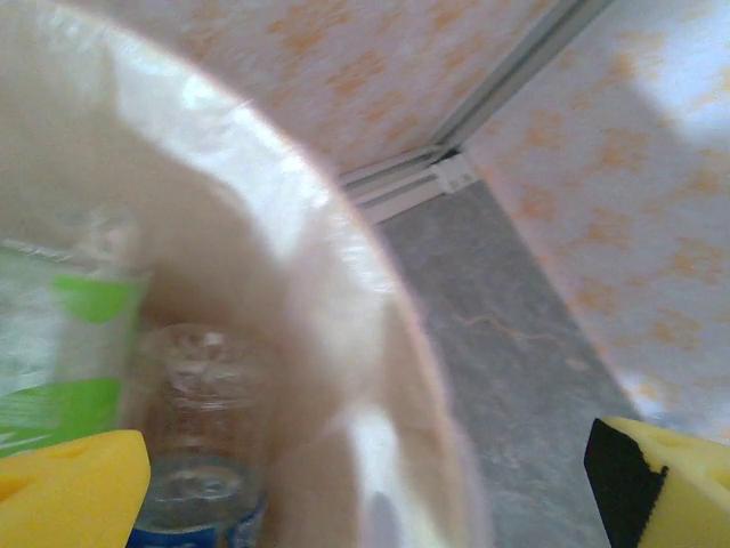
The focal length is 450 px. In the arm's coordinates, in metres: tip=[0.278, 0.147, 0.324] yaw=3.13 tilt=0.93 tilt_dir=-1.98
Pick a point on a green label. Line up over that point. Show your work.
Green label: at (47, 416)
Where the gripper would land: (239, 448)
Error right in the image ≈ -0.071 m
Error up in the image ≈ 0.009 m
Image right, in the arm's axes = (cos(yaw), sin(yaw)) = (cos(3.13), sin(3.13)) = (-1.000, 0.012)
Image up, in the arm's axes = (-sin(yaw), cos(yaw)) = (-0.012, -1.000)
Move = error right * image right + error up * image up = -0.071 * (-1.000, 0.012) + 0.009 * (-0.012, -1.000) = (0.071, -0.010) m
Target = tip + move = (0.278, 0.147) + (0.071, -0.010) = (0.349, 0.137) m
Distance to move = sqrt(0.071^2 + (-0.010)^2) = 0.072 m
Lined up before the move (within 0.02 m)? 0.072 >= 0.02, so no
